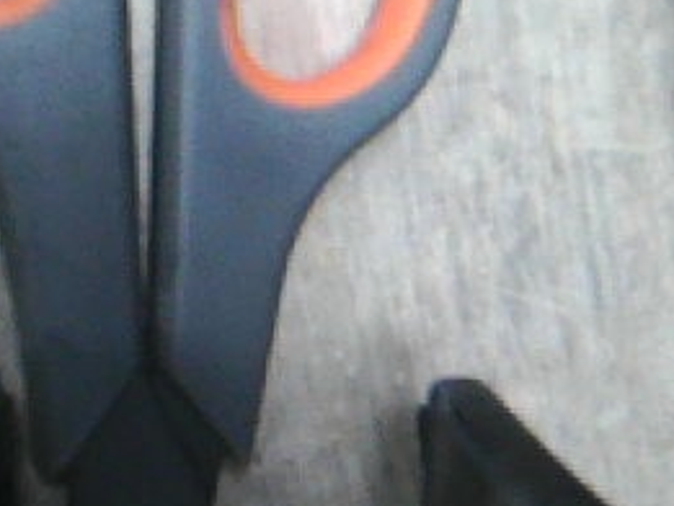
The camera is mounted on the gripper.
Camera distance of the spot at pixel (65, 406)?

It's 0.110 metres away.

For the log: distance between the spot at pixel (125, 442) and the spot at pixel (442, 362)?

0.035 metres or so.

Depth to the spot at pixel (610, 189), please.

About 0.137 metres.

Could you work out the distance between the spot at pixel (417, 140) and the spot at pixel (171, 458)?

Roughly 0.039 metres in a straight line.

